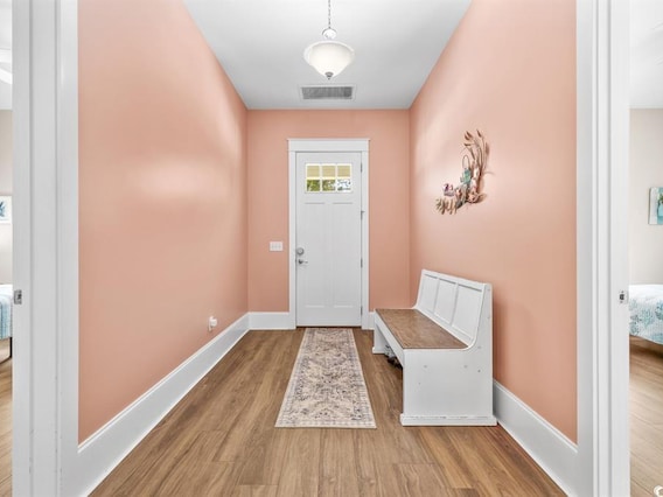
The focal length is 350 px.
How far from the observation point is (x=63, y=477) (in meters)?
1.33

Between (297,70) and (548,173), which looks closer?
(548,173)

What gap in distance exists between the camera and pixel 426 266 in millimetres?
3632

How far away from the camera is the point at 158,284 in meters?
2.09

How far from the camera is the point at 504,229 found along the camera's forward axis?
2.04m

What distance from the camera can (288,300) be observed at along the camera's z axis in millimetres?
4428

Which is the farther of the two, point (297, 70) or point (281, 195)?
point (281, 195)

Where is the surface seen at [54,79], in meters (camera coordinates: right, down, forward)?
(-1.05, -0.64, 1.30)

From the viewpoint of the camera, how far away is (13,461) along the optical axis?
1307 millimetres

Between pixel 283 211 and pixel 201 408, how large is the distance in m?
2.71

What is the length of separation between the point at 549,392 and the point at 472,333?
0.54 meters

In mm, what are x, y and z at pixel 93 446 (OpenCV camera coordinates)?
(-1031, 858, 1493)

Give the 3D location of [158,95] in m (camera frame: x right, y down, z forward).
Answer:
(-1.05, -0.93, 2.09)

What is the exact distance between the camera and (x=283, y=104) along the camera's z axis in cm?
425

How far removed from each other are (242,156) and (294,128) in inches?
31.0

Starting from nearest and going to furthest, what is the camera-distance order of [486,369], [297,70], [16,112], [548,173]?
[16,112]
[548,173]
[486,369]
[297,70]

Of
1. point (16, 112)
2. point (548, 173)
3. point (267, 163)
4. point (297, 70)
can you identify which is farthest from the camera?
point (267, 163)

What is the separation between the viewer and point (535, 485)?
1.51m

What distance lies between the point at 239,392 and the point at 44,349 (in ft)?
4.52

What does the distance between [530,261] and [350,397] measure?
56.1 inches

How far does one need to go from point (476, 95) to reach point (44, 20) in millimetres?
2373

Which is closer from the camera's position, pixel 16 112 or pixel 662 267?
pixel 16 112

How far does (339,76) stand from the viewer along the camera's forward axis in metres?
3.55
